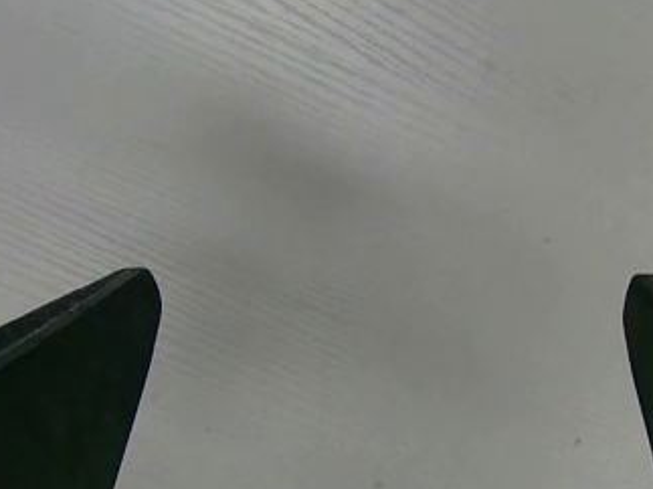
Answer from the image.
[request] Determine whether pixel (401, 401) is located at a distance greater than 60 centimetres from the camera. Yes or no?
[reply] No.
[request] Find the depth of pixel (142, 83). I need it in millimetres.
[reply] I'd say 295 millimetres.
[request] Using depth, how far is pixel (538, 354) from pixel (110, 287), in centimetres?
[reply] About 23.4 centimetres.
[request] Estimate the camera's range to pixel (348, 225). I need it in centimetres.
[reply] Close to 31.2 centimetres.
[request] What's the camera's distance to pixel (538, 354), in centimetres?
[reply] It's roughly 33.0 centimetres from the lens.
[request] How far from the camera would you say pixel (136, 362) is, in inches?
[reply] Its depth is about 5.8 inches.
